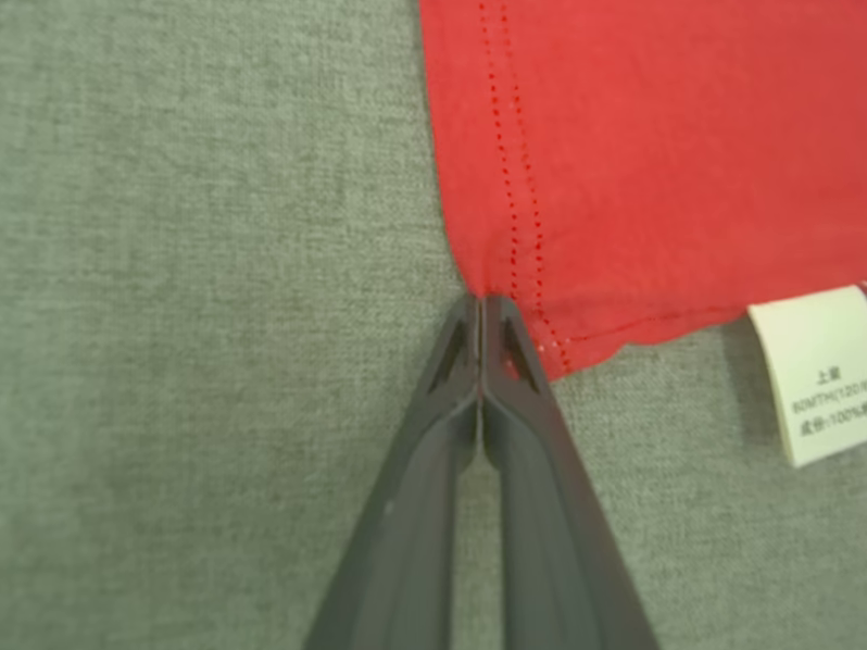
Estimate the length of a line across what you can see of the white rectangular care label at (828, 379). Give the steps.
True span ≈ 3.1 cm
Opposite edges: (806, 296), (847, 449)
Span in the image = sqrt((847 - 806)^2 + (449 - 296)^2) = 158 px
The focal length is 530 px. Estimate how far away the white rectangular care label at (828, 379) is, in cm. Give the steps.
Depth = focal length * true span / span in the image = 530 * 3.1 / 158 = 10.4 cm
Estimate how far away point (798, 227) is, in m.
0.115
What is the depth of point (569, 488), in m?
0.063
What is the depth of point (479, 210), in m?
0.099
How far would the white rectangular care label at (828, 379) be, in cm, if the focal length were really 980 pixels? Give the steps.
Depth = focal length * true span / span in the image = 980 * 3.1 / 158 = 19.2 cm
